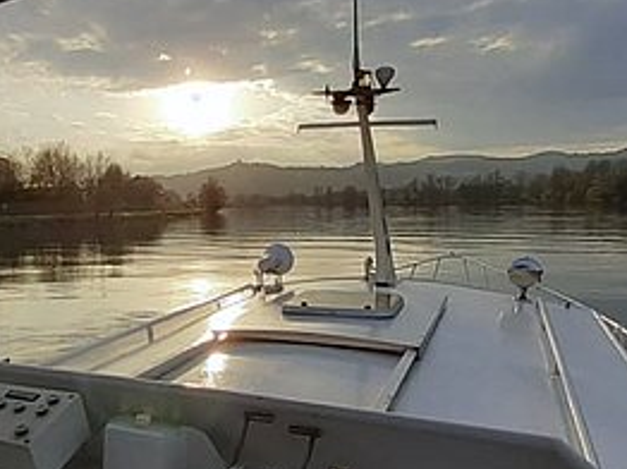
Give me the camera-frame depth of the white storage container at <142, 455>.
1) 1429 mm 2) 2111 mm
2) 2111 mm
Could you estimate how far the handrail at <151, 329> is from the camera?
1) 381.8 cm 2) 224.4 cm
1) 381.8 cm
